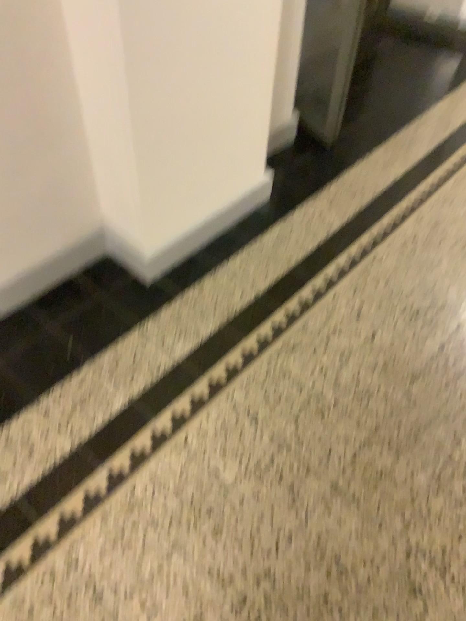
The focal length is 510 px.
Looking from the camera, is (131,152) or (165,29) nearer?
(165,29)

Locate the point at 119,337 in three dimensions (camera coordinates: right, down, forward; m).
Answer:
(-0.39, 0.11, 1.75)

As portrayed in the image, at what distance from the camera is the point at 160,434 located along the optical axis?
1484mm

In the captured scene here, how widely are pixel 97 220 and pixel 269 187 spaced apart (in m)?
0.73

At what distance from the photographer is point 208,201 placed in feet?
6.32

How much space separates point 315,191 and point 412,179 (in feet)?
1.56

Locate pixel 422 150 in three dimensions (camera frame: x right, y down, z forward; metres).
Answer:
(0.85, -0.69, 2.29)

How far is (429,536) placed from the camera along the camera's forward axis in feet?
4.32

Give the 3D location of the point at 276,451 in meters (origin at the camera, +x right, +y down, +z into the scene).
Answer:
(0.13, 0.43, 1.48)

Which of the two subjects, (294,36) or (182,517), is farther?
(294,36)

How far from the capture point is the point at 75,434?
1495 millimetres

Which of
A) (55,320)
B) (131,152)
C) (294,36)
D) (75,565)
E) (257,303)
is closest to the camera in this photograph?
(75,565)

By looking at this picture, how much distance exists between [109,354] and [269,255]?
0.79 meters

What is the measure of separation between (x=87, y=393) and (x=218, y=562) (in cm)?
63

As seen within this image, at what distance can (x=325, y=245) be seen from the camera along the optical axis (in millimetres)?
2004

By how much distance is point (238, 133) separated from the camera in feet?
6.12

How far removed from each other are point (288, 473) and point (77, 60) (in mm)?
1266

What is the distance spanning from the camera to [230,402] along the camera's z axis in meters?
1.61

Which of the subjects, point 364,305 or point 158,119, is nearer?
point 158,119

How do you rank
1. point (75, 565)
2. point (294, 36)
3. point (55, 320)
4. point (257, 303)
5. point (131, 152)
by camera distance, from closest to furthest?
1. point (75, 565)
2. point (131, 152)
3. point (55, 320)
4. point (257, 303)
5. point (294, 36)

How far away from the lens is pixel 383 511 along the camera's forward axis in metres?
1.35

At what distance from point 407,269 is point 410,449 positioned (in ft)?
2.47

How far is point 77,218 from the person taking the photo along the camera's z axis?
1.79 m
